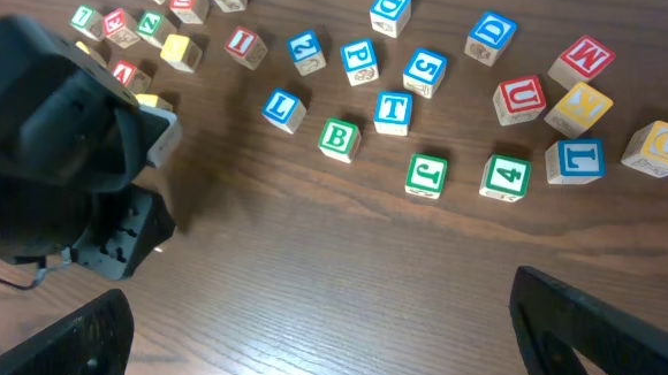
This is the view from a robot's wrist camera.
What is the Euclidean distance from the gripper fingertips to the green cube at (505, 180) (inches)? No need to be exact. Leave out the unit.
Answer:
10
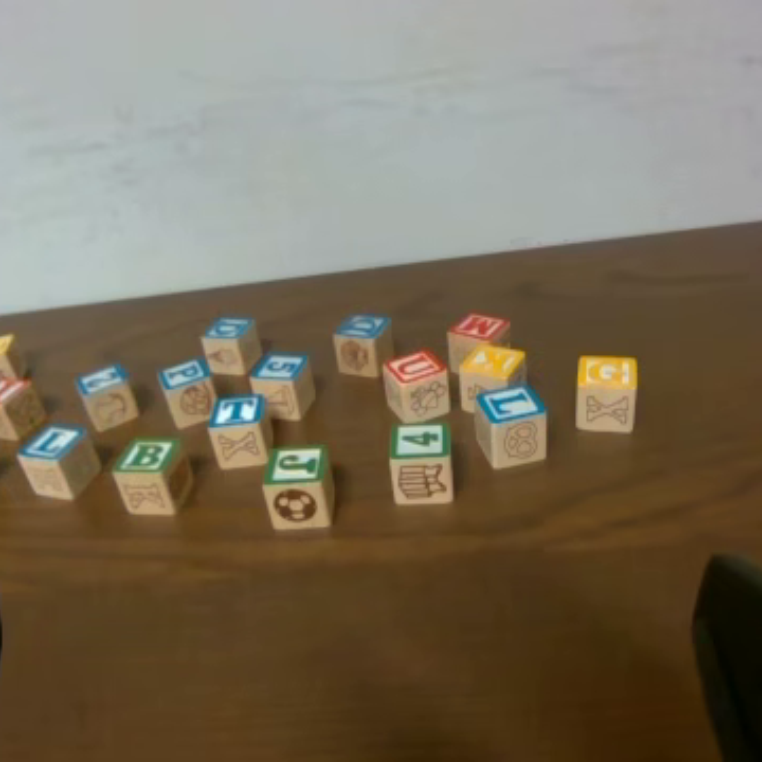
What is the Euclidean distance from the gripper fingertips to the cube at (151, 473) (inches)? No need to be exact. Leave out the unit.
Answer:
11
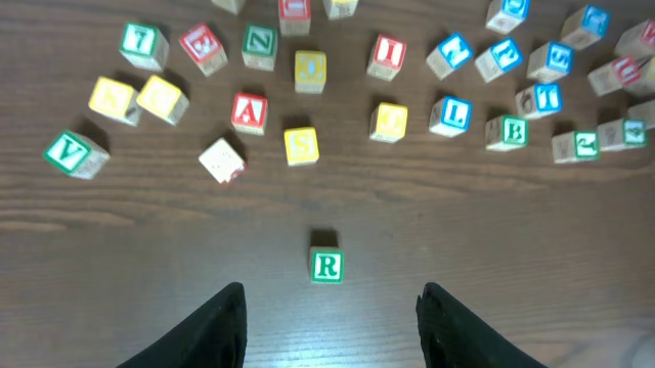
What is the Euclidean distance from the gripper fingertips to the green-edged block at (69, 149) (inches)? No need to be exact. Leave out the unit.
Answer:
12
